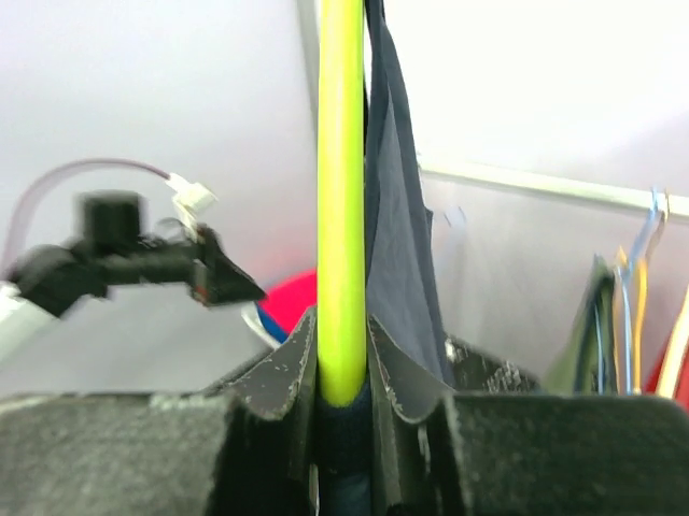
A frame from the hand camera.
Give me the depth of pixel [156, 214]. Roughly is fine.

87 cm

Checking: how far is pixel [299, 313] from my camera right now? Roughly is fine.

104 cm

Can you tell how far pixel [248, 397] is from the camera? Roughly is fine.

7 cm

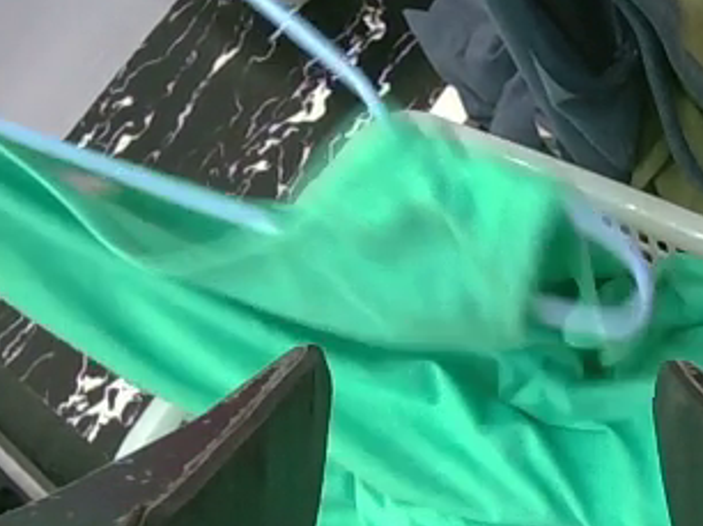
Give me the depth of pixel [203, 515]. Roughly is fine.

9 cm

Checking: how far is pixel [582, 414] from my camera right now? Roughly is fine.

37 cm

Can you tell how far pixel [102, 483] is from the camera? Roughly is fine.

10 cm

